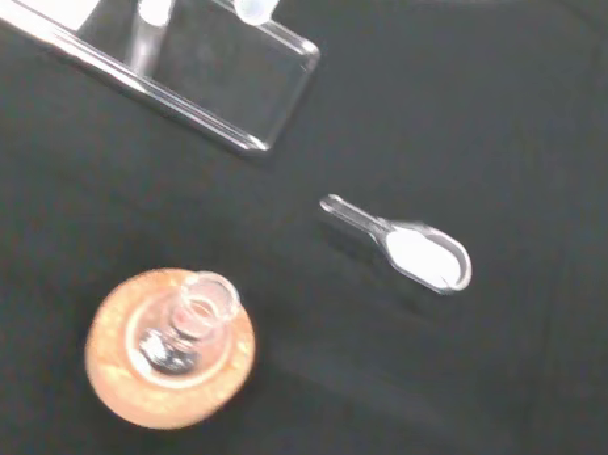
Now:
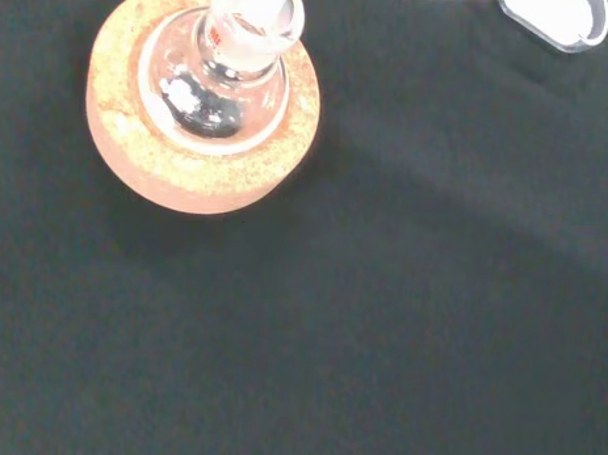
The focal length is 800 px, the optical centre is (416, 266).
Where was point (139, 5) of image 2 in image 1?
[130, 290]
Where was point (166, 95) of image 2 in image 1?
[144, 350]
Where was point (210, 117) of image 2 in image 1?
[174, 361]
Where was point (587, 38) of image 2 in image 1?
[455, 284]
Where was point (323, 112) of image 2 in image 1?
[257, 351]
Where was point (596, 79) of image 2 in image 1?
[466, 311]
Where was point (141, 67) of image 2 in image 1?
[127, 332]
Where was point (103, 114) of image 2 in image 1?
[99, 365]
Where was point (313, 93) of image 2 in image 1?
[248, 340]
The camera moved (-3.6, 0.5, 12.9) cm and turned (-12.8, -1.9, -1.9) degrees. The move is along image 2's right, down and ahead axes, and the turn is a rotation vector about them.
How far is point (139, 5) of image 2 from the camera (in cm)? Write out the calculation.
Match in image 1: (130, 290)
Lens distortion: small
Without the rotation = (130, 290) rotated by (12.8, 1.9, 1.9) degrees = (157, 101)
Parallax in y = 101 - 5 = 96 px
Pixels from centre = 101 - 266 = -165 px
Depth = (focal length × move down - pixels from centre × move ahead) / parallax = (800 × 0.5 - (-165) × 12.9) / 96 = (400 - (-2128.5)) / 96 = 2528.5 / 96 = 26.3 cm
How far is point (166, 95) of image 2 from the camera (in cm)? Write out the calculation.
Match in image 1: (144, 350)
Lens distortion: small
Without the rotation = (144, 350) rotated by (12.8, 1.9, 1.9) degrees = (173, 162)
Parallax in y = 162 - 95 = 67 px
Pixels from centre = 162 - 266 = -104 px
Depth = (focal length × move down - pixels from centre × move ahead) / parallax = (800 × 0.5 - (-104) × 12.9) / 67 = (400 - (-1341.6)) / 67 = 1741.6 / 67 = 26.0 cm
